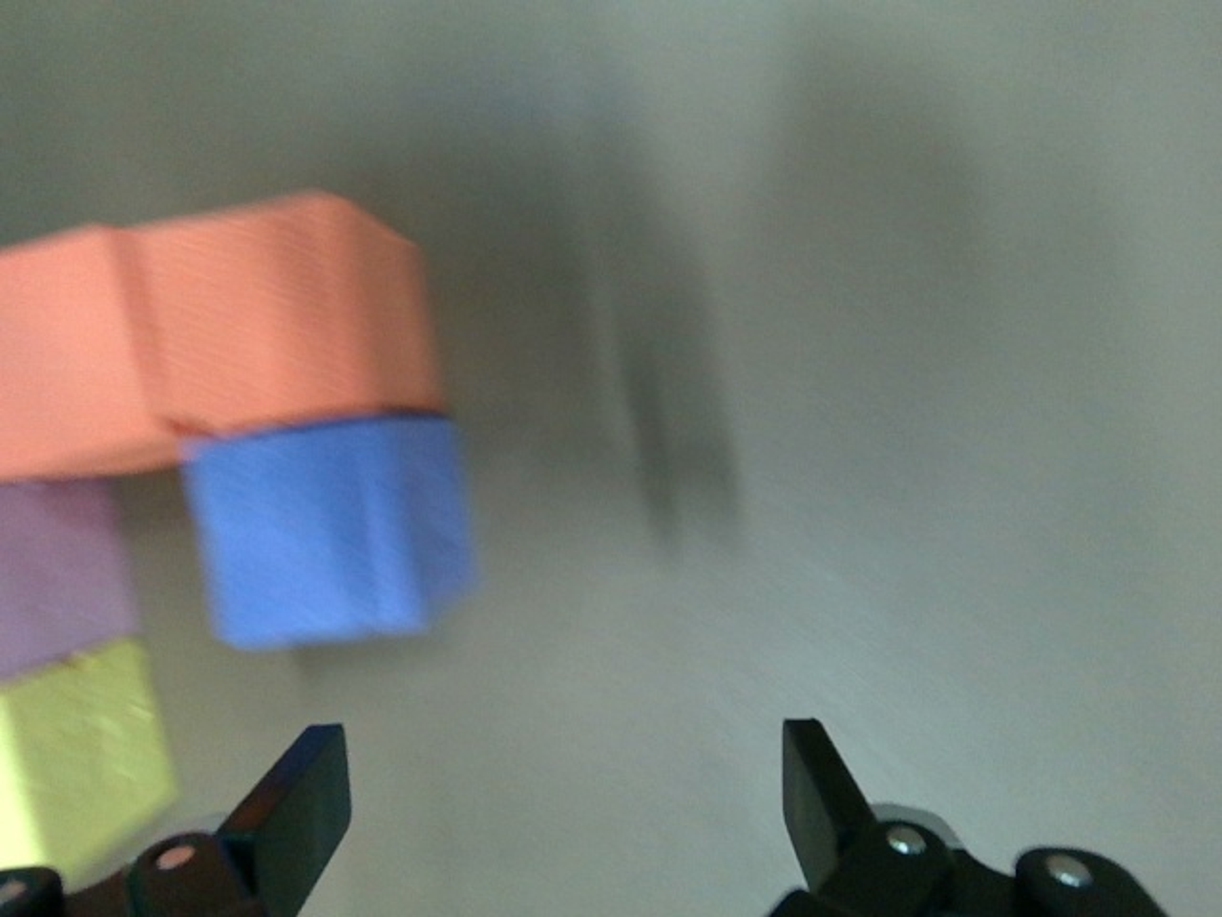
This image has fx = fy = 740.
From the image, the width of the dark blue block @ [333, 524] is estimated at 8.2 centimeters.
From the image, the width of the orange block @ [277, 314] is estimated at 6.0 centimeters.
The longest visible dimension of the orange block @ [277, 314] is 8.9 centimeters.
A string stretched from the orange block @ [277, 314] to the yellow block @ [86, 774] would measure 17.4 centimeters.
The purple block @ [65, 577] appears at a camera distance of 25.1 centimeters.
Of the dark blue block @ [333, 524] and the yellow block @ [86, 774], the one nearer the lens is the dark blue block.
The orange block @ [277, 314] lies at roughly 19.9 centimeters from the camera.
